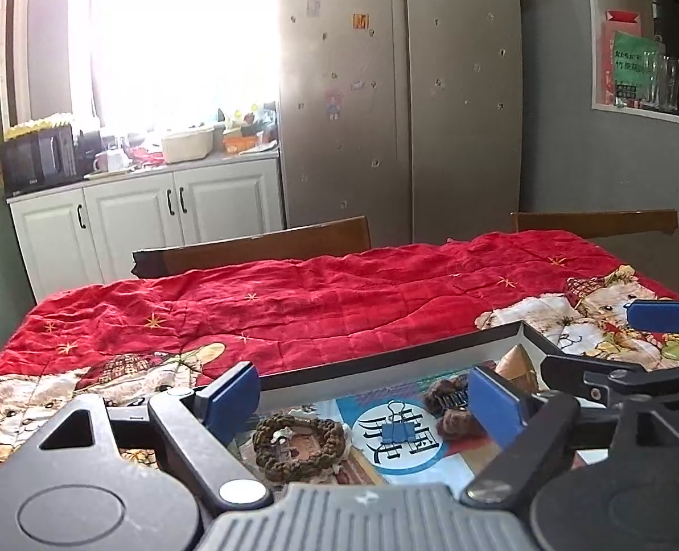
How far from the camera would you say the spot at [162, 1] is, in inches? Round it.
It's 69 in away.
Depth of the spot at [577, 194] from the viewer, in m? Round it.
Around 1.31 m.
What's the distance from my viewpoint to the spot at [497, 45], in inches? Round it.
52 in, roughly.
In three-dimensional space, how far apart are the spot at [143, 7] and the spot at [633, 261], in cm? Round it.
My estimate is 239 cm.
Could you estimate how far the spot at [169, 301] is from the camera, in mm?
I'd say 557 mm.
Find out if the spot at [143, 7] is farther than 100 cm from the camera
yes
